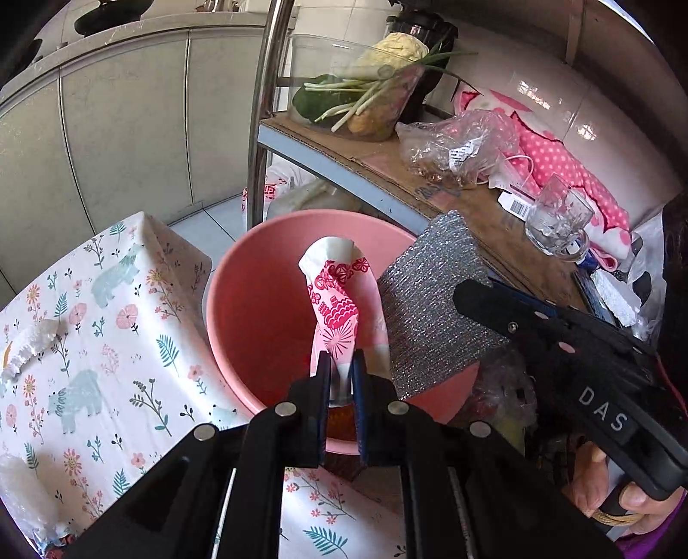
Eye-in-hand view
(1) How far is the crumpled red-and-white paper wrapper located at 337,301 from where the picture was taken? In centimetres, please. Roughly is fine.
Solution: 13 cm.
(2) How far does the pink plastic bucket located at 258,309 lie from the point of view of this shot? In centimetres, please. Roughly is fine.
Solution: 24 cm.
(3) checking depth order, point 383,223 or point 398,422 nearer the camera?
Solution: Point 398,422.
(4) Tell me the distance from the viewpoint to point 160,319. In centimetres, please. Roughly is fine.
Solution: 16 cm.
